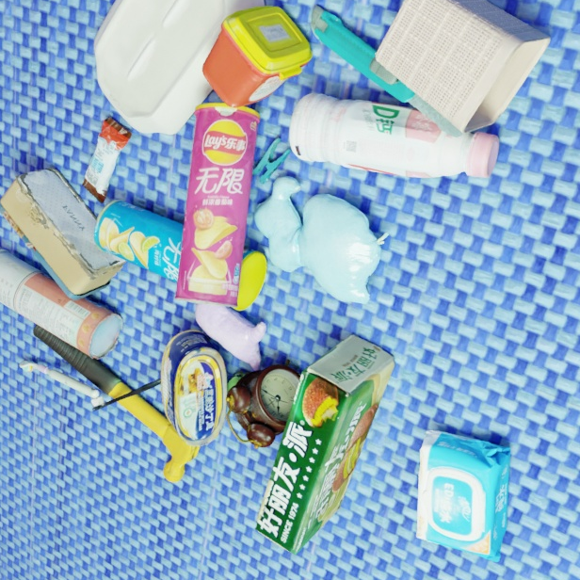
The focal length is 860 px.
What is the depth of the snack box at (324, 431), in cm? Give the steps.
Edge pixels: (360, 338), (280, 546)
Real span ≈ 25.4 cm
Apparent span = √((360 − 280)² + (546 − 338)²) = 223 px
Depth = focal length × real span ÷ apparent span = 860 × 25.4 ÷ 223 = 98.0 cm
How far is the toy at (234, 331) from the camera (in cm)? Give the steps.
Edge pixels: (194, 304), (260, 351)
Real span ≈ 9.8 cm
Apparent span = √((260 − 194)² + (351 − 304)²) = 81 px
Depth = focal length × real span ÷ apparent span = 860 × 9.8 ÷ 81 = 104.0 cm
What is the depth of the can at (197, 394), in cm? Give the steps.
Edge pixels: (194, 329), (194, 445)
Real span ≈ 14.5 cm
Apparent span = 445 − 329 = 116 px
Depth = focal length × real span ÷ apparent span = 860 × 14.5 ÷ 116 = 107.5 cm
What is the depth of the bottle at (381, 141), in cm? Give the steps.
Edge pixels: (290, 122), (497, 157)
Real span ≈ 20.4 cm
Apparent span = √((497 − 290)² + (157 − 122)²) = 210 px
Depth = focal length × real span ÷ apparent span = 860 × 20.4 ÷ 210 = 83.5 cm
